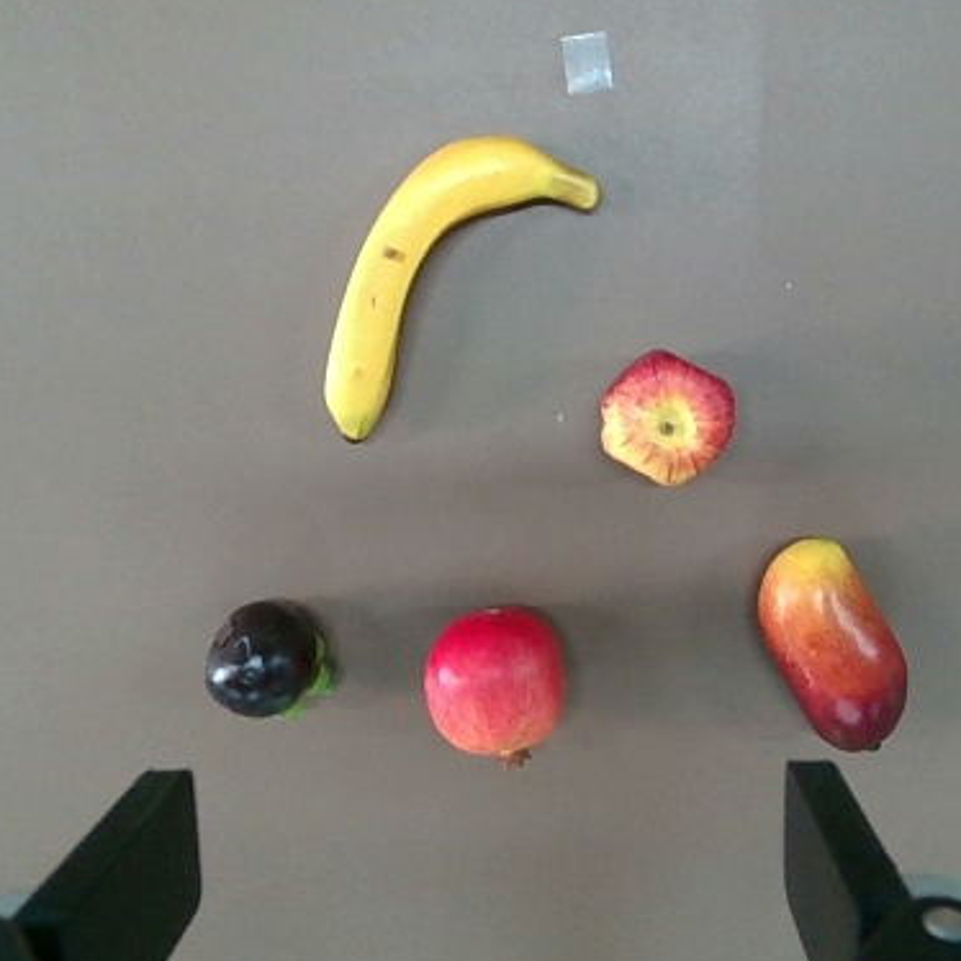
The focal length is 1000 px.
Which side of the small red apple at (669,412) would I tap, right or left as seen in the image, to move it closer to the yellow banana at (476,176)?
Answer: right
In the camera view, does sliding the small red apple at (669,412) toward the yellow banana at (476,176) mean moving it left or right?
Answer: left
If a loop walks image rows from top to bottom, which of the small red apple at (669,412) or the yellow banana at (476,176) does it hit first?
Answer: the yellow banana
